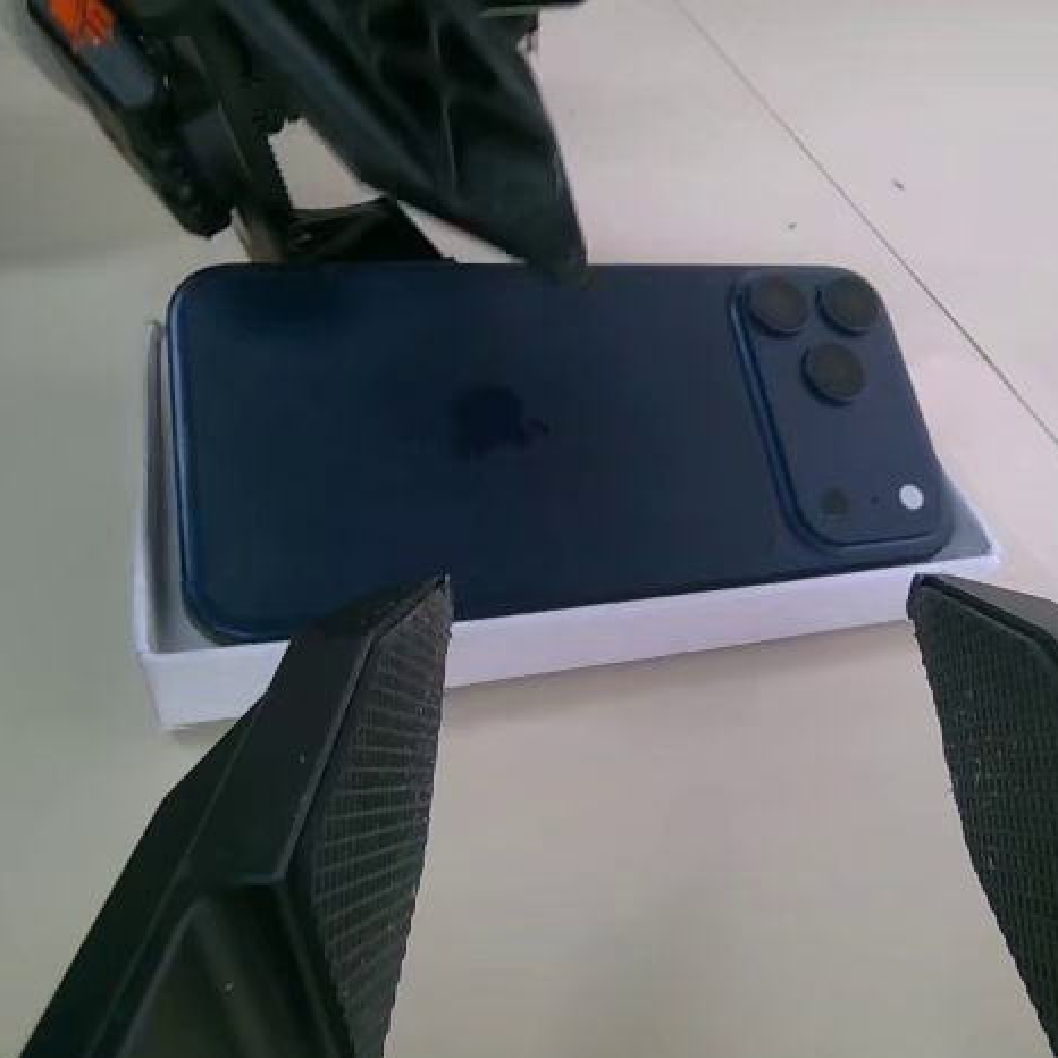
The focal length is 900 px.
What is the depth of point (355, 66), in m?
0.120
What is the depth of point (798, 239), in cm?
32.2
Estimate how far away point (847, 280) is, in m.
0.212
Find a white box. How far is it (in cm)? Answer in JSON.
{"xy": [203, 682], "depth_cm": 14.6}
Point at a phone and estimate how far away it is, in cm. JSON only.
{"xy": [775, 430], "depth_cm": 19.0}
